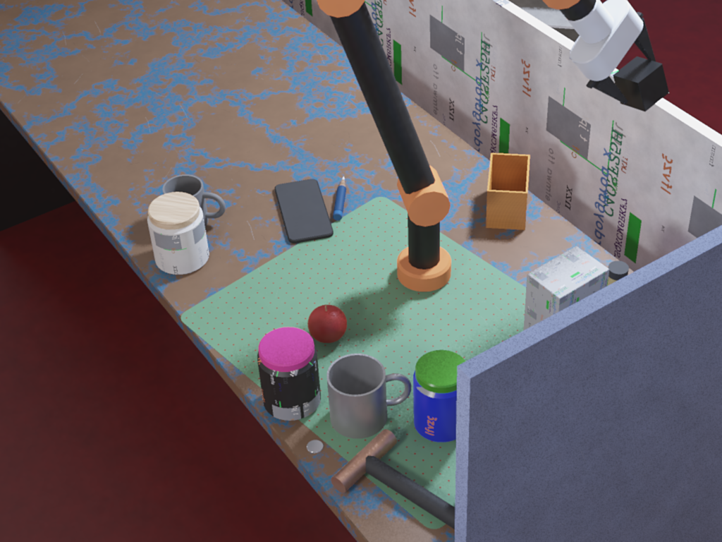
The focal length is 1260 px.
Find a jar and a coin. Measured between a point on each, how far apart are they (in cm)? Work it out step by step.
Jar: at (436, 395), depth ≈ 171.0 cm
Coin: at (314, 446), depth ≈ 177.8 cm
Offset across the image ≈ 18.6 cm
Depth offset = 177.8 - 171.0 = 6.8 cm
Total distance = sqrt(offset across the image^2 + depth offset^2) = sqrt(18.6^2 + 6.8^2) = 19.8 cm
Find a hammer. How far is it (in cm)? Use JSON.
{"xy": [390, 478], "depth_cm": 170.2}
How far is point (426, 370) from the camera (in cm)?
172.2
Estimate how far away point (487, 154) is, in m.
2.462
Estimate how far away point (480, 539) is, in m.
1.358
